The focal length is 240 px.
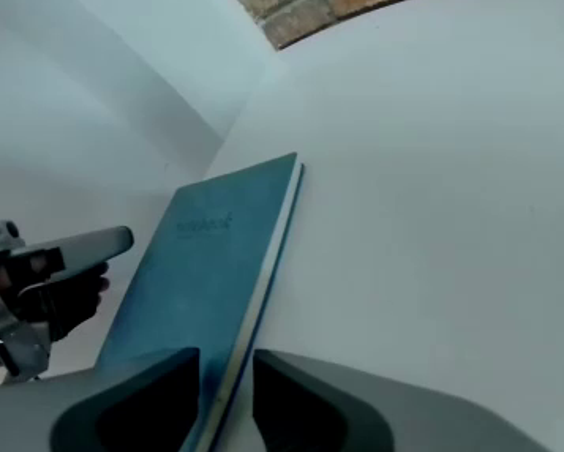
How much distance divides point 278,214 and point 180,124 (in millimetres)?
234

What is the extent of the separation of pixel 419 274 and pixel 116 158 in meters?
0.40

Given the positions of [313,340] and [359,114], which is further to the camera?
[359,114]

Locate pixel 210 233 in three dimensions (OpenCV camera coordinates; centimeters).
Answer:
(-4.6, 0.5, 15.2)

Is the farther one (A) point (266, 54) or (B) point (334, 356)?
(A) point (266, 54)

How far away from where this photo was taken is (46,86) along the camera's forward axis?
21.0cm

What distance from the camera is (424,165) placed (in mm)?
122

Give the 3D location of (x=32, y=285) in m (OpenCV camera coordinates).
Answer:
(-0.180, 0.044, 0.113)

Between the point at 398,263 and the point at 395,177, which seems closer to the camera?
the point at 398,263

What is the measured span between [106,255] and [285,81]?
0.885 ft

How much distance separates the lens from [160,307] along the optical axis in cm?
13.7

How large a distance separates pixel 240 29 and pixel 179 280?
14.39 inches

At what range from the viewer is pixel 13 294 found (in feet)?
0.33

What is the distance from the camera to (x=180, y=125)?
0.29 metres

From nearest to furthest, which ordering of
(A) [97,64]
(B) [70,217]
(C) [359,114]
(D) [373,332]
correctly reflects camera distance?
(D) [373,332]
(C) [359,114]
(A) [97,64]
(B) [70,217]

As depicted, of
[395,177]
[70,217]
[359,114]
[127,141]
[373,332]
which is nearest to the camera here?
[373,332]

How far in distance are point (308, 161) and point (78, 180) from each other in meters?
0.33

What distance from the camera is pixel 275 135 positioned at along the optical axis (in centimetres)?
21.3

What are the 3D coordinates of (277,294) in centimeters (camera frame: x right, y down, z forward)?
(-0.2, 3.7, 12.8)

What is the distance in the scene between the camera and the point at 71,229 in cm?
26.0

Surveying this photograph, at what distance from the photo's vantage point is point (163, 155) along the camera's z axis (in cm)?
36.2

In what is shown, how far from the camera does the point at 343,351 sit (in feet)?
0.31

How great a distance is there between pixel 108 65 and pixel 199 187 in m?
0.22
